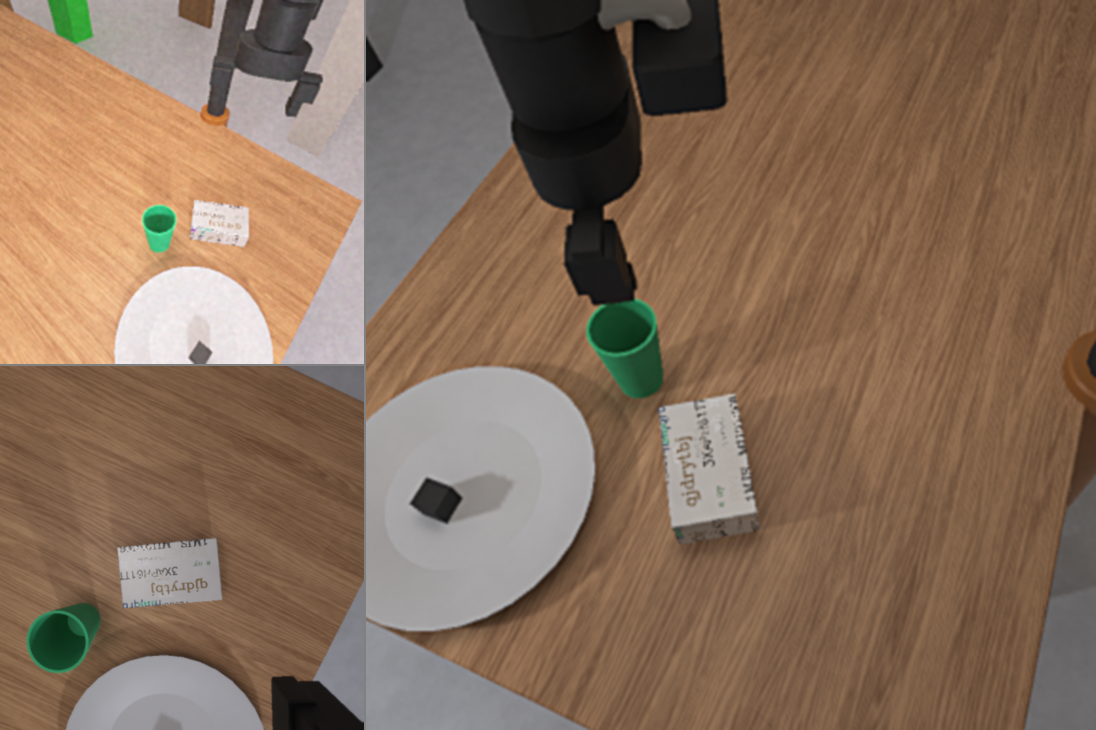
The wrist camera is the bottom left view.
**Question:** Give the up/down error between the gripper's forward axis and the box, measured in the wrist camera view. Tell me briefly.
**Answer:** Moving 1.5 cm up aligns it.

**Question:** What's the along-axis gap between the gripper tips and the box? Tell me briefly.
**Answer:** About 29.6 cm, forward only.

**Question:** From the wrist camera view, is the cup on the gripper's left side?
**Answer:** yes

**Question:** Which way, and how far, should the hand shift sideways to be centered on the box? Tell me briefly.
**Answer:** For the box: 0.8 cm right.

